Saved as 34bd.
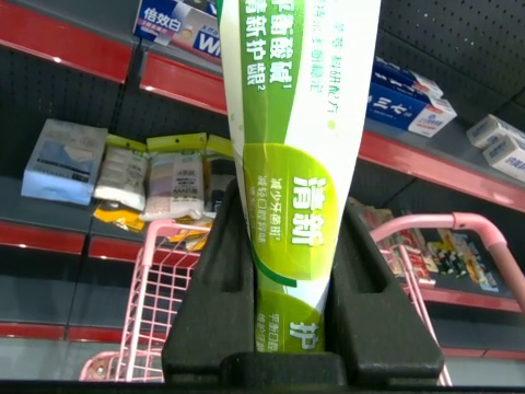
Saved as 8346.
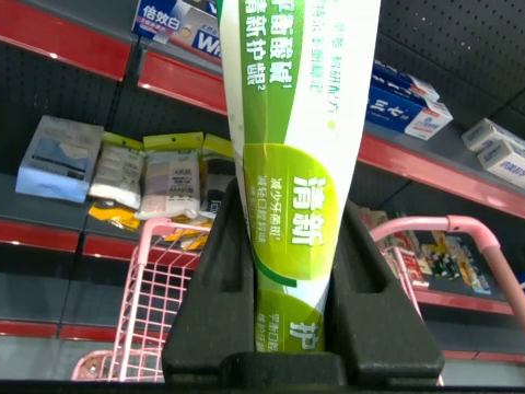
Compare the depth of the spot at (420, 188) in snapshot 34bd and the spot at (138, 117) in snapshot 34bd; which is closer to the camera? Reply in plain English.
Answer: Of the two, the spot at (420, 188) in snapshot 34bd and the spot at (138, 117) in snapshot 34bd, the one nearest the camera is the spot at (138, 117) in snapshot 34bd.
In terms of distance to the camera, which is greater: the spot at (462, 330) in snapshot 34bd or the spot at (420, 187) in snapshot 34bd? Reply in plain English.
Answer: Between the spot at (420, 187) in snapshot 34bd and the spot at (462, 330) in snapshot 34bd, the one that lies farther from the camera is the spot at (462, 330) in snapshot 34bd.
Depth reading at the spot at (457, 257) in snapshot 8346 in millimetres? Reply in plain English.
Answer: From the lens, the spot at (457, 257) in snapshot 8346 is about 1254 mm away.
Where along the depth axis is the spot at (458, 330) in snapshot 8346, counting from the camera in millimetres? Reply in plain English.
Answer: The distance from the camera to the spot at (458, 330) in snapshot 8346 is 1656 mm.
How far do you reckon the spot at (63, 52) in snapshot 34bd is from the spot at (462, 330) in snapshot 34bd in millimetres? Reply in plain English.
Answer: Straight-line distance, the spot at (63, 52) in snapshot 34bd to the spot at (462, 330) in snapshot 34bd: 1816 mm.
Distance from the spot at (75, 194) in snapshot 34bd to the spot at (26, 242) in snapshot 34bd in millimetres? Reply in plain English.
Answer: The spot at (26, 242) in snapshot 34bd and the spot at (75, 194) in snapshot 34bd sit about 120 mm from each other.
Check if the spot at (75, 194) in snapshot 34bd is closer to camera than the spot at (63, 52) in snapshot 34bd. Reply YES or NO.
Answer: NO
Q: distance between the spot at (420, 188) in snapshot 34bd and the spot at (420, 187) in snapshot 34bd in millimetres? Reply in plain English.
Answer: The 3D distance between the spot at (420, 188) in snapshot 34bd and the spot at (420, 187) in snapshot 34bd comes to 5 mm.
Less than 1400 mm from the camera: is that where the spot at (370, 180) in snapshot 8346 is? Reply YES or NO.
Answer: YES
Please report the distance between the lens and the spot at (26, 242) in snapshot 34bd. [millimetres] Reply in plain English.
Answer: The spot at (26, 242) in snapshot 34bd is at a depth of 644 mm.
